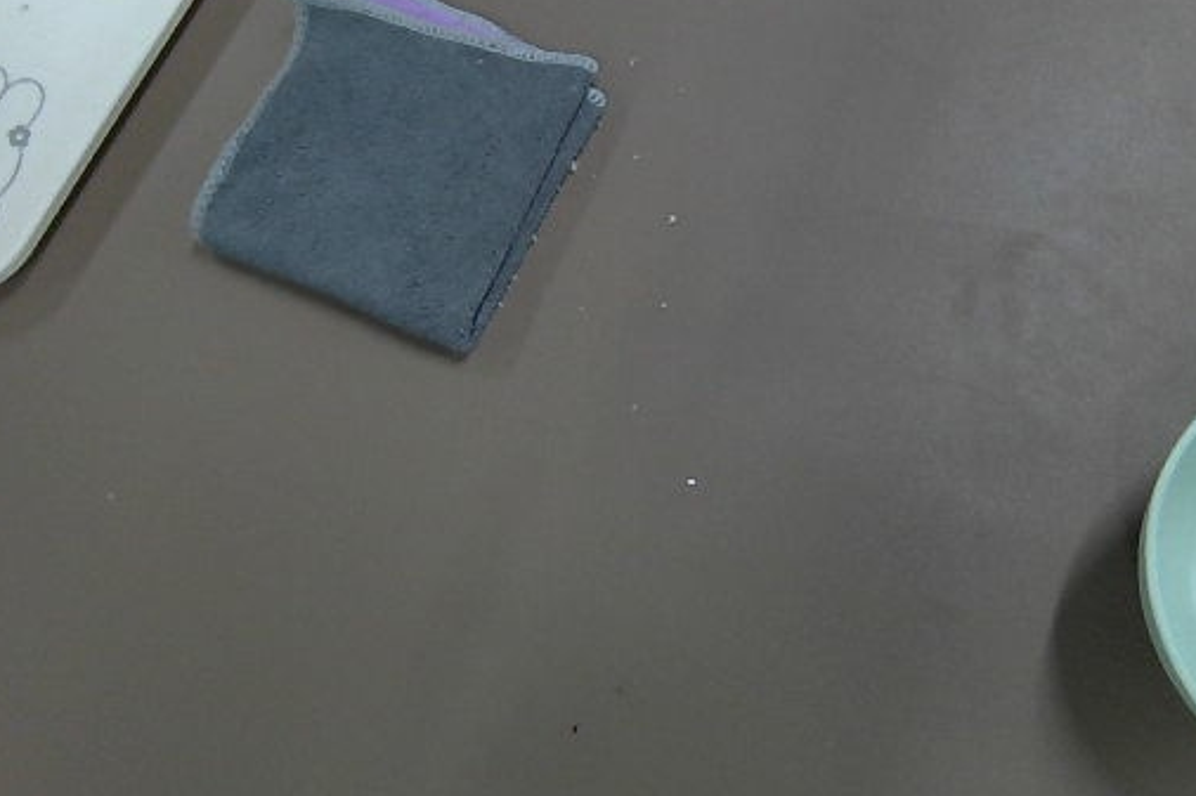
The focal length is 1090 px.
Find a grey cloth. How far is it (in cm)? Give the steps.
Position in the image: (388, 183)
Edge pixels: (262, 98), (542, 214)
Span in the image = sqrt((542 - 262)**2 + (214 - 98)**2) = 303 px
Physical span ~ 12.4 cm
Distance from the camera = focal length * physical span / span in the image = 1090 * 12.4 / 303 = 44.6 cm
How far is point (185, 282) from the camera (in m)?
0.427
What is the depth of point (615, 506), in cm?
38.9
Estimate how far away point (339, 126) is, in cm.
42.7
